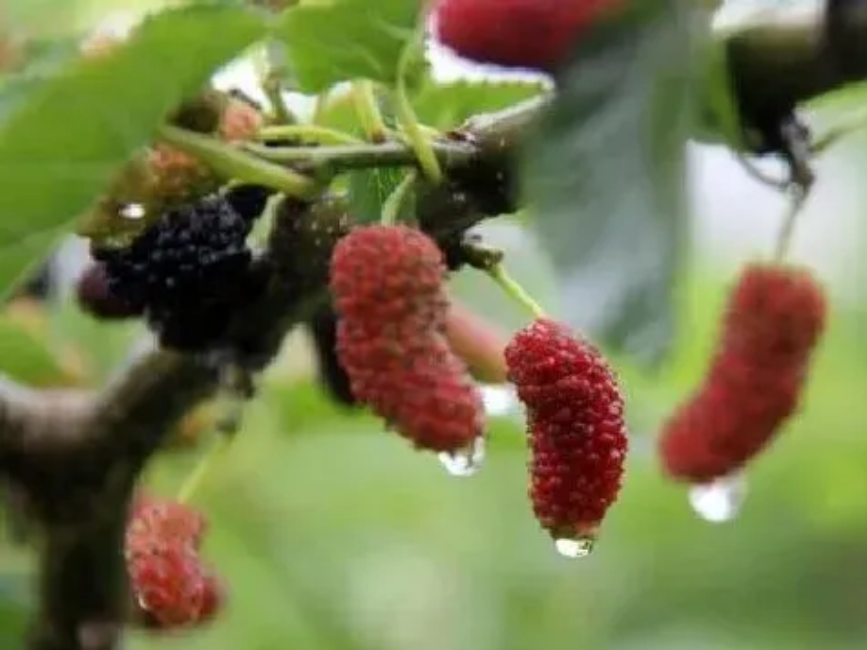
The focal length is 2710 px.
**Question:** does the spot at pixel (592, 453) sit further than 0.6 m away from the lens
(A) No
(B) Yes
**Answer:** (A)

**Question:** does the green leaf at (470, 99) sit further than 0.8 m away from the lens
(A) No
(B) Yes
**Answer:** (A)

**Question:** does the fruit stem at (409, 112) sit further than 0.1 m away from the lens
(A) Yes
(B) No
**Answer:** (A)

